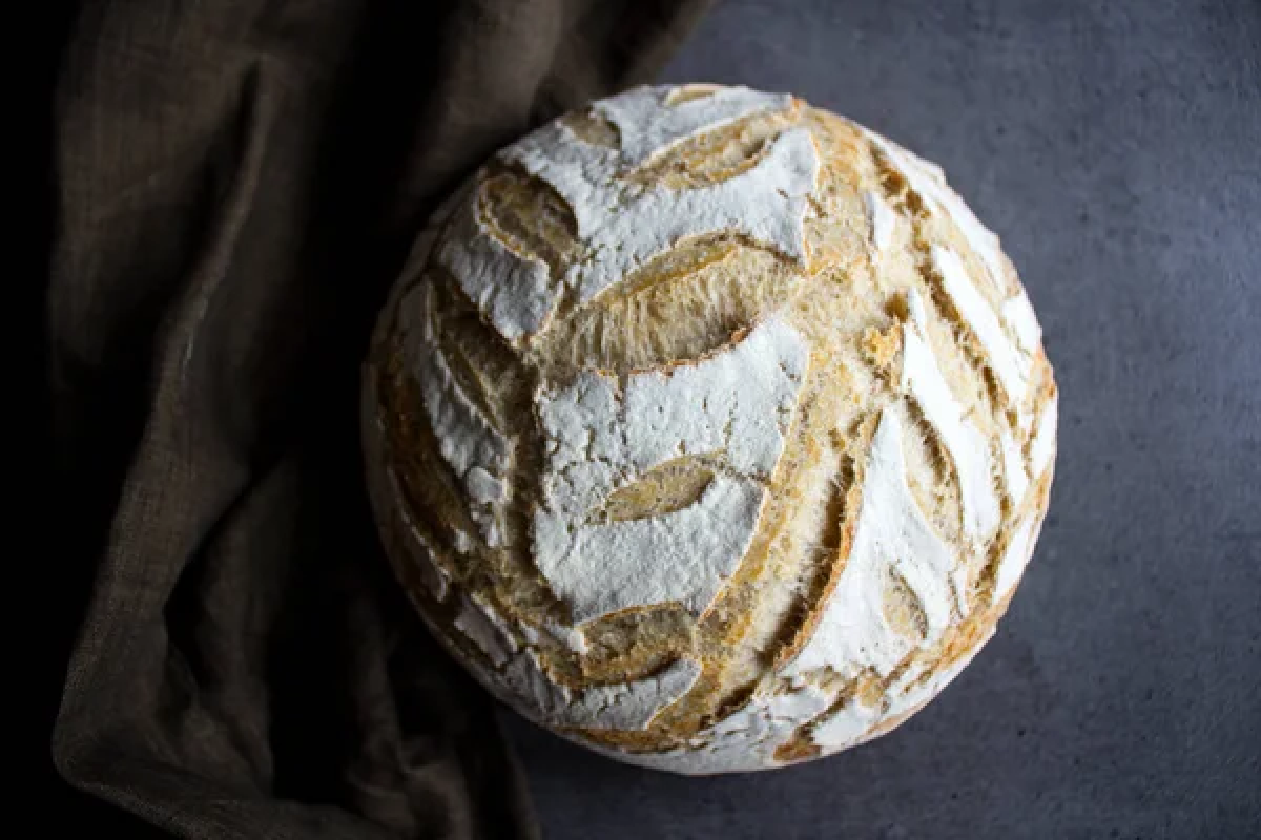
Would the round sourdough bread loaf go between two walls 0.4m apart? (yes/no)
yes

